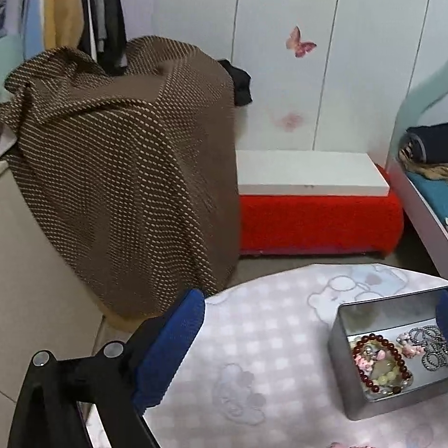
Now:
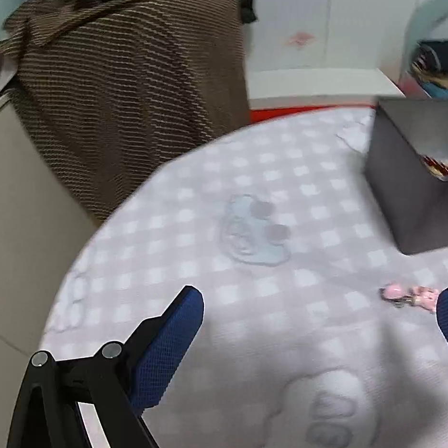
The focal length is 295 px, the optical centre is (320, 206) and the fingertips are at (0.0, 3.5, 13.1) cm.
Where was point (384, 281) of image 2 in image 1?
[332, 439]
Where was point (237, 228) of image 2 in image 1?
[226, 393]
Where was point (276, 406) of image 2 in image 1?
out of view
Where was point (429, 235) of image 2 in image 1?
[371, 407]
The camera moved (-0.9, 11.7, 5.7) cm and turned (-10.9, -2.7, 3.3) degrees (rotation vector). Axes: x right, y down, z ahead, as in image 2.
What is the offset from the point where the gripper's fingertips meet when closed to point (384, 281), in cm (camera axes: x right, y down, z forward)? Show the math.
Match in image 1: (332, 439)
Lens distortion: too large to triangulate
Depth ≈ 17.7 cm
Right of the camera ≈ 4.0 cm
Down from the camera ≈ 4.6 cm
Offset = (right, down, depth) − fingertips = (4.0, 4.6, 17.7) − (0.0, 3.5, 13.1) = (4.0, 1.1, 4.6) cm
Between the fingers? no
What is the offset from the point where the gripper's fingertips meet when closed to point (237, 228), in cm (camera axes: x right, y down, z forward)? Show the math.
Match in image 1: (226, 393)
Lens distortion: too large to triangulate
Depth ≈ 20.0 cm
Right of the camera ≈ -5.8 cm
Down from the camera ≈ 1.5 cm
Offset = (right, down, depth) − fingertips = (-5.8, 1.5, 20.0) − (0.0, 3.5, 13.1) = (-5.8, -2.0, 6.9) cm
Between the fingers? no
